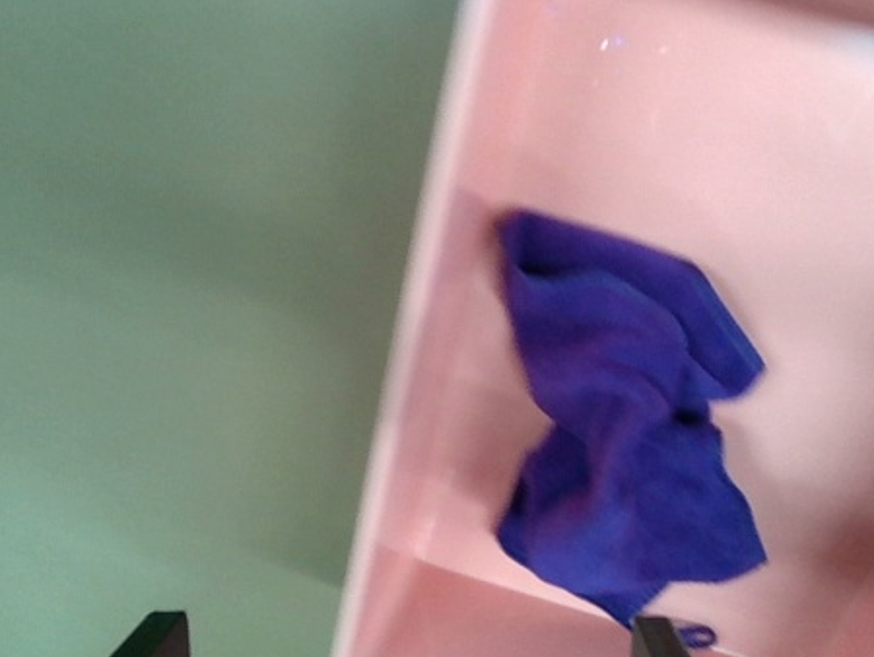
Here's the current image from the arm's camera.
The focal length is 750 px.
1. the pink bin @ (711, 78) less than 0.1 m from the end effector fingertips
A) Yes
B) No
B) No
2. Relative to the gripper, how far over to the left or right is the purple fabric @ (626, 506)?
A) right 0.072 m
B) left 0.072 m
A) right 0.072 m
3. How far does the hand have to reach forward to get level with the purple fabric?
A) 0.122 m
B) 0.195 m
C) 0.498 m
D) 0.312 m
A) 0.122 m
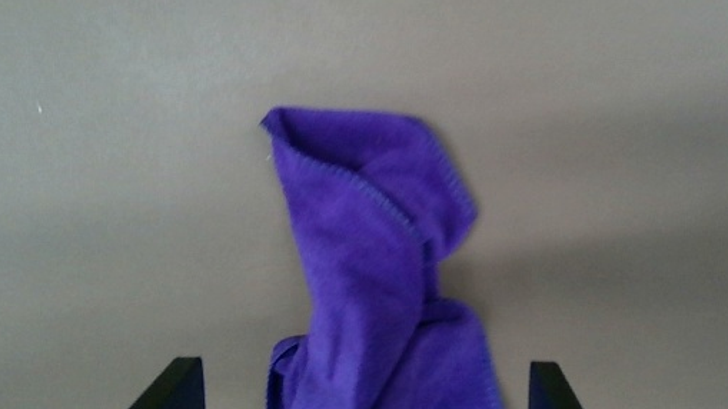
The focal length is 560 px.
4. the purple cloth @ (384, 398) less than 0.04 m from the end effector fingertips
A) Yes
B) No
B) No
